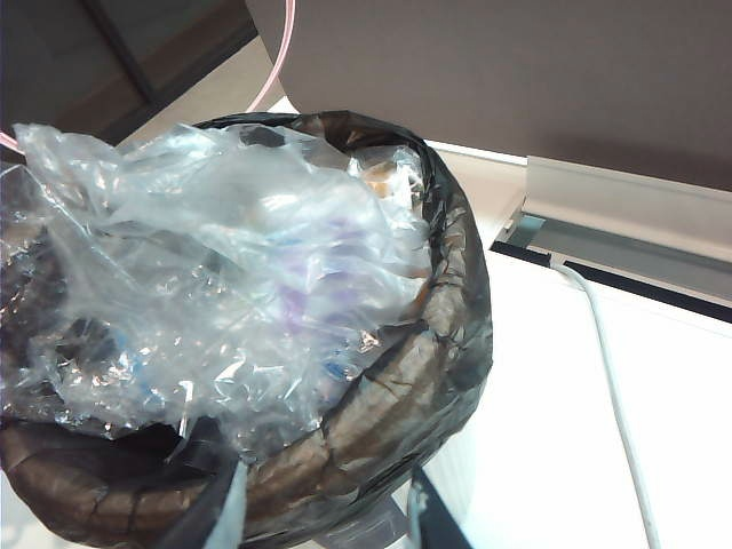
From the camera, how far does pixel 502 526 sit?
38.3 centimetres

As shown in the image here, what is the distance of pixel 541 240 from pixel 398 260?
383 millimetres

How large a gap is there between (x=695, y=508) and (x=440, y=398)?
0.281 m

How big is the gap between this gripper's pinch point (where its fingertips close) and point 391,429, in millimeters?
92

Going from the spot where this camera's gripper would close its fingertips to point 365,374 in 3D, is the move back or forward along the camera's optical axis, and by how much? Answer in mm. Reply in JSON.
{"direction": "forward", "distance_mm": 101}

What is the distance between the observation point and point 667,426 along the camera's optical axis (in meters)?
0.400

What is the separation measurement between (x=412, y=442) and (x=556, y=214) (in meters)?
0.447

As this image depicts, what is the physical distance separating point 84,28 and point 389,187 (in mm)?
2949

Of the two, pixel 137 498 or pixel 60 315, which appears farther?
pixel 60 315

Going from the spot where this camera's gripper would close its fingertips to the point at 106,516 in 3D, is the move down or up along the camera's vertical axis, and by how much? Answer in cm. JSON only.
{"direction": "down", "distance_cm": 4.8}

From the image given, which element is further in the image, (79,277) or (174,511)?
(79,277)

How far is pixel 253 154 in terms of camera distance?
7.74 inches

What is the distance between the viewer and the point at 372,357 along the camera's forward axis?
8.41 inches

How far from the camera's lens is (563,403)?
0.433 meters

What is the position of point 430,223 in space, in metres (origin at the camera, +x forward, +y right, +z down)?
(0.239, 0.027, -0.023)

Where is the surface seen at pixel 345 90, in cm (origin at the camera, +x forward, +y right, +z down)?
(72.3, -3.7, -25.3)

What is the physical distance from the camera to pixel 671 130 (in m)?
0.486

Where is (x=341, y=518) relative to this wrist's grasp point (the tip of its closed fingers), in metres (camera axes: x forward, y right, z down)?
(0.103, -0.003, 0.056)

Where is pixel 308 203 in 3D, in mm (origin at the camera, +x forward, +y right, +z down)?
(189, -23, -25)

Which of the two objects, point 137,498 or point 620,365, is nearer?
point 137,498

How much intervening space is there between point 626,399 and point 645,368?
1.33 inches

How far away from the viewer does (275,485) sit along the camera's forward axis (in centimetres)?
17.5

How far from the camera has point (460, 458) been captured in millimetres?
424

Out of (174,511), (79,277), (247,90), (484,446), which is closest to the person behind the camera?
(174,511)

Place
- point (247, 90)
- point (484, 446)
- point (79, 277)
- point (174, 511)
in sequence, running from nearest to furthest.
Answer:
point (174, 511), point (79, 277), point (484, 446), point (247, 90)

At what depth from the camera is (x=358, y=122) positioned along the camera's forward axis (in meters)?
0.298

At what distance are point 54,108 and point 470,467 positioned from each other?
2883mm
